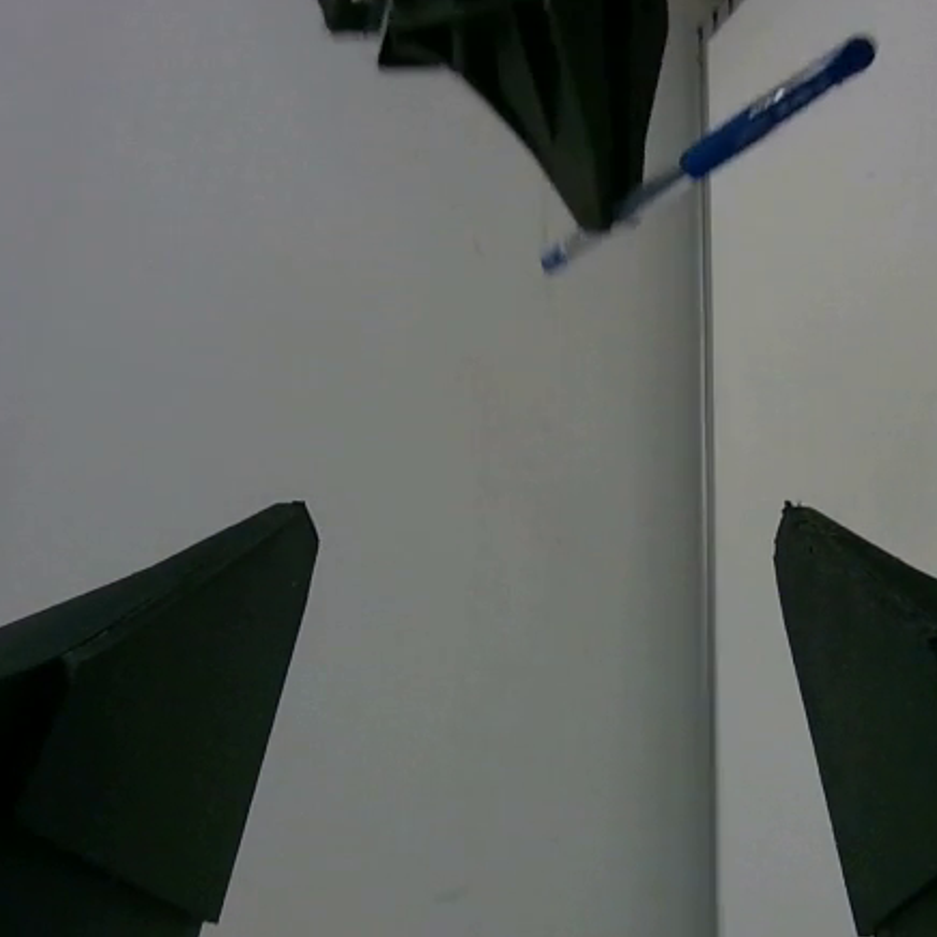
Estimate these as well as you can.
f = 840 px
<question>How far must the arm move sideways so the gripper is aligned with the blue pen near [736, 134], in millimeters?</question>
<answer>Roughly 54 mm to the right for the blue pen near [736, 134].</answer>
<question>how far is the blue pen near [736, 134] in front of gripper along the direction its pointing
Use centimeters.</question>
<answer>Approx. 13.7 cm.</answer>
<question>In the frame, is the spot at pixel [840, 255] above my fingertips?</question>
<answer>Yes.</answer>
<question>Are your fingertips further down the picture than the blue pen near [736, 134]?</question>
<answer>Yes.</answer>
